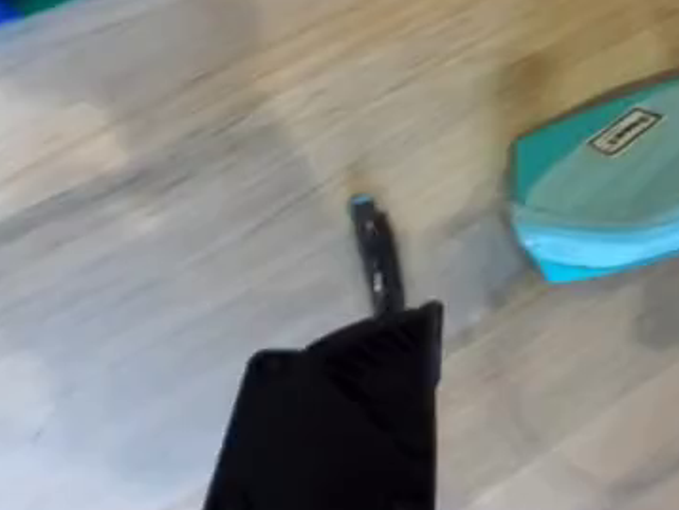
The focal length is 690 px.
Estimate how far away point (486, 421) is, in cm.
36.1
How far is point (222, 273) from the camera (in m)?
0.291
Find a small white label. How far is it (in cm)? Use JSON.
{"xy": [611, 141], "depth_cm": 30.8}
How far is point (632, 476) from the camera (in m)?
0.411
